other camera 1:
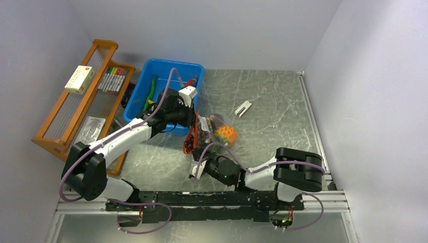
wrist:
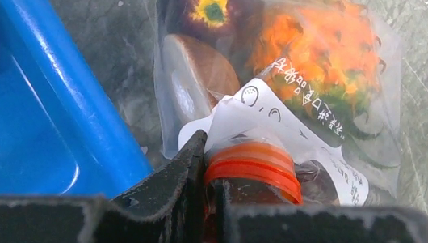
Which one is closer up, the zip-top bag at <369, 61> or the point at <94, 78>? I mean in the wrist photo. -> the point at <94, 78>
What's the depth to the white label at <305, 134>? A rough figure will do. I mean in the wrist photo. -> 159 mm
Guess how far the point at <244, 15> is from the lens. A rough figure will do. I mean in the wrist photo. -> 203 mm
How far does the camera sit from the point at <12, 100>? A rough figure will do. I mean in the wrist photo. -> 256 mm
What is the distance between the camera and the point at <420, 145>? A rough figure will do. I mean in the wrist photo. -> 375 mm
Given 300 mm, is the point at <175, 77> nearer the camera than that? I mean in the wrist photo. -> yep
